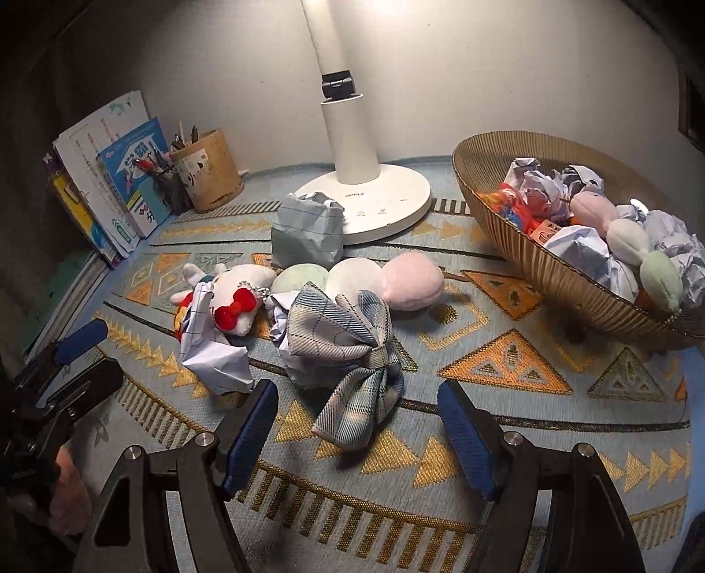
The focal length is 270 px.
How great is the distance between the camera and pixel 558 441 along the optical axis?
0.344ft

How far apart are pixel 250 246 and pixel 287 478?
23.2cm

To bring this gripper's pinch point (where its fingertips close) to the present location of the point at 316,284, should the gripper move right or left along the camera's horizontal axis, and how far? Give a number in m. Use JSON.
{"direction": "left", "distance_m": 0.026}

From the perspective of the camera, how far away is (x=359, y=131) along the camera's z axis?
0.769 ft

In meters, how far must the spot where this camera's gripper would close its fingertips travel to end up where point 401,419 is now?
0.032

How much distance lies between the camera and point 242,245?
0.912 feet

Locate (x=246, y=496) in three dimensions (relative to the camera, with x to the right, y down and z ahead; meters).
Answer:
(-0.062, 0.104, 0.119)

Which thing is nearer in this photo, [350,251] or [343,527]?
[343,527]

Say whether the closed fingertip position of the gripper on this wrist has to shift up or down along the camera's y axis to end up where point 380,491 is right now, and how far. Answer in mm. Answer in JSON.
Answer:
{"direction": "down", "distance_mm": 53}

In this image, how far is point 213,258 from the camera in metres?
0.276

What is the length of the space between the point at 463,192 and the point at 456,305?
0.076 metres

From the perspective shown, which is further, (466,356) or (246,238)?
(246,238)

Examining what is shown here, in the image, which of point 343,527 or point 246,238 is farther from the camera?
point 246,238

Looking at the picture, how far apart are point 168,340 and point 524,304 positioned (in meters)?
0.297

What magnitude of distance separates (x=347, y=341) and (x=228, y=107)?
1.416ft

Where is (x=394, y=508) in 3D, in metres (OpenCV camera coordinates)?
(0.019, 0.096, 0.107)

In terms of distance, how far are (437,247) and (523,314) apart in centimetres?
9.1

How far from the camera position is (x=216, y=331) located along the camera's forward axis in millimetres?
155

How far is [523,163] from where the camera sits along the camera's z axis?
177 mm

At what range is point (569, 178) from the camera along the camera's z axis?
0.173 metres

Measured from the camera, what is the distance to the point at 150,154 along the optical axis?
0.345m

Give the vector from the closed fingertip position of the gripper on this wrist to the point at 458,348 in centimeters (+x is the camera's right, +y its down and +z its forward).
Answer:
(6.1, -1.4, 2.7)

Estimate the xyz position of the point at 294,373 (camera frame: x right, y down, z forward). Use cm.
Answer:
(-3.1, 3.1, 13.2)

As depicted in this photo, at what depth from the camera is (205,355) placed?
0.445ft

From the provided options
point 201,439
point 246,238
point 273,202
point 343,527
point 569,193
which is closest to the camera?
point 201,439

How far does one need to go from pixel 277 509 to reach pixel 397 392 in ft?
0.305

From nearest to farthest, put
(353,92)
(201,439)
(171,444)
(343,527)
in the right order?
1. (201,439)
2. (343,527)
3. (171,444)
4. (353,92)
